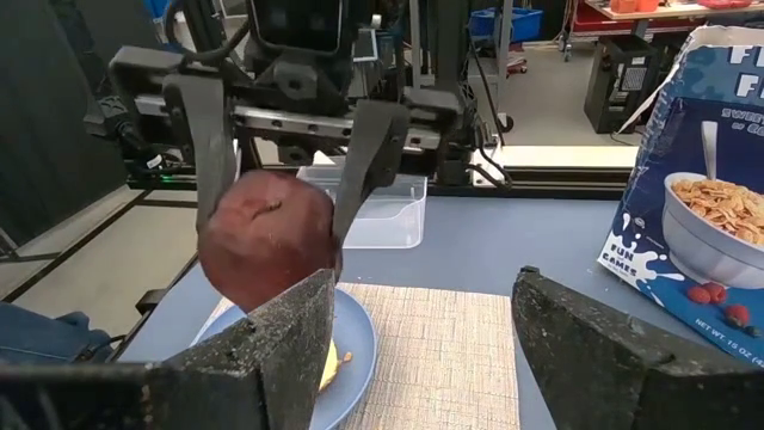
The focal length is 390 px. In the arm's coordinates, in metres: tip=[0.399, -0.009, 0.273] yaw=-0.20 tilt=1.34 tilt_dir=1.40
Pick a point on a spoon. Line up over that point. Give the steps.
Spoon: pixel (709, 126)
Where the gripper would land: below the picture
Error right in the picture ≈ 0.268 m
Error up in the picture ≈ 0.240 m
Picture right, in the arm's axes = (cos(yaw), sin(yaw)) = (cos(-0.20), sin(-0.20)) = (0.980, -0.199)
Picture up, in the arm's axes = (-sin(yaw), cos(yaw)) = (0.199, 0.980)
Move = error right × picture right + error up × picture up = 0.268 × (0.980, -0.199) + 0.240 × (0.199, 0.980) = (0.310, 0.182) m
New position = tip + move = (0.399, -0.009) + (0.310, 0.182) = (0.709, 0.173) m
Distance to move = √(0.310² + 0.182²) = 0.359 m
Already lined up (within 0.02 m)? 0.359 ≥ 0.02, so no
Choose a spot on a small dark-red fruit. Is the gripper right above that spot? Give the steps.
Small dark-red fruit: pixel (698, 294)
Where the gripper would land: below the picture
Error right in the picture ≈ 0.275 m
Error up in the picture ≈ 0.186 m
Picture right, in the arm's axes = (cos(yaw), sin(yaw)) = (cos(-0.20), sin(-0.20)) = (0.980, -0.199)
Picture up, in the arm's axes = (-sin(yaw), cos(yaw)) = (0.199, 0.980)
Move = error right × picture right + error up × picture up = 0.275 × (0.980, -0.199) + 0.186 × (0.199, 0.980) = (0.307, 0.128) m
New position = tip + move = (0.399, -0.009) + (0.307, 0.128) = (0.706, 0.119) m
Distance to move = √(0.307² + 0.128²) = 0.333 m
Lined up (within 0.02 m)? 0.333 ≥ 0.02, so no
